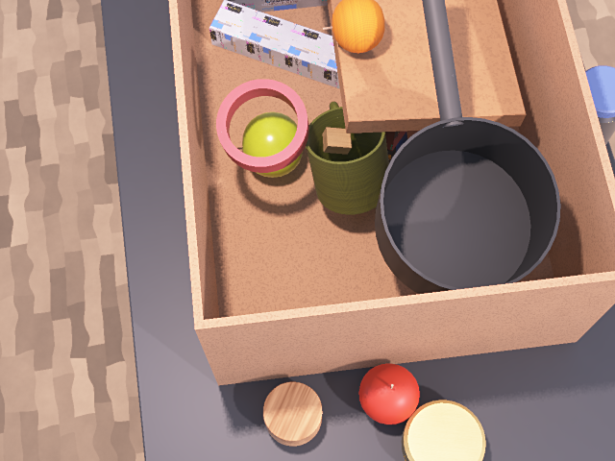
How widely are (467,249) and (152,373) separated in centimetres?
36.9

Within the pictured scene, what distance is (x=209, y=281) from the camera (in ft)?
3.109

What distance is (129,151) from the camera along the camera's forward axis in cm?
111.8

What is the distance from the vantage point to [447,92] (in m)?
0.884

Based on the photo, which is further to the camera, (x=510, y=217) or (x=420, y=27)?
(x=420, y=27)

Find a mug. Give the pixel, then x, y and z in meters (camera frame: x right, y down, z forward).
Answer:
(347, 178), at (0.042, -0.055, 0.974)

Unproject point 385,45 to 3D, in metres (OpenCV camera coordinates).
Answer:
(0.085, -0.202, 1.003)

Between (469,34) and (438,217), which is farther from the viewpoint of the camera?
(469,34)

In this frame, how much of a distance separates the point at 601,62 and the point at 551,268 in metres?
1.053

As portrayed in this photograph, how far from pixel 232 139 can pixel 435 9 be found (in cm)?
33.5

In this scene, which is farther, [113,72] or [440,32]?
[113,72]

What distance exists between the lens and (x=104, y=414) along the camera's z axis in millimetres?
1685

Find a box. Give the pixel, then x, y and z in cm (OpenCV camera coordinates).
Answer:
(275, 42), at (-3.9, -23.0, 112.8)

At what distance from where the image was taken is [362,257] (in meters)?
1.062

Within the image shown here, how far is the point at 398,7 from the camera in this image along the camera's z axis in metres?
1.031

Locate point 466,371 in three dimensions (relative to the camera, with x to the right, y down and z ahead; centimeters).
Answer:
(17.5, 15.5, 101.4)

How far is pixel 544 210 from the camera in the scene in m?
0.907

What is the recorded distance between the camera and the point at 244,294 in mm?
1045

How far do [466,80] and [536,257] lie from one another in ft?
0.737
